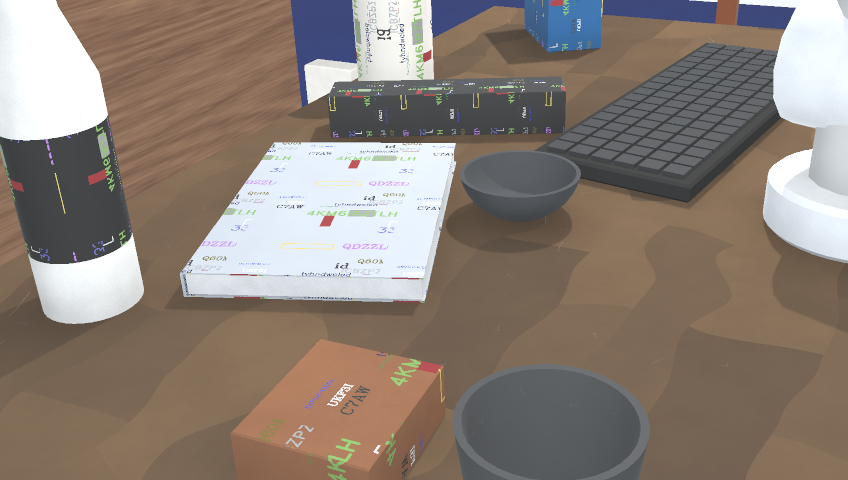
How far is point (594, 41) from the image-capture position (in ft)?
3.315

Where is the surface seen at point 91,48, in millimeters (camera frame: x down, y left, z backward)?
(-222, 386, -1073)

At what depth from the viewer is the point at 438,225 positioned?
63.1cm

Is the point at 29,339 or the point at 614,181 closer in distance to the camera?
the point at 29,339

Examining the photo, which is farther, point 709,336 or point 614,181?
point 614,181

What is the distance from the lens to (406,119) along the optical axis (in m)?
0.790

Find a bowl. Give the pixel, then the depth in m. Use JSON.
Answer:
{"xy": [520, 181], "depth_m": 0.677}

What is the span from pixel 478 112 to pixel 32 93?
1.293 feet

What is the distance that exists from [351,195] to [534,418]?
1.075ft

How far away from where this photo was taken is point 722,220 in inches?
24.75

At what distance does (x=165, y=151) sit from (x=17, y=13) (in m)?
0.748

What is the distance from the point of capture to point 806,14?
1.834ft

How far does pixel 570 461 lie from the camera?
1.166 ft

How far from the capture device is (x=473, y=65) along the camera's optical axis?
97.8 centimetres

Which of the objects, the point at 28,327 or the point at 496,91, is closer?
the point at 28,327

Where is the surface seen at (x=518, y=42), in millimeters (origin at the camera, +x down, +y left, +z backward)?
(-225, -108, -1051)

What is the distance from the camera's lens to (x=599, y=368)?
48.2 cm

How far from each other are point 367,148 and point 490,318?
0.807ft
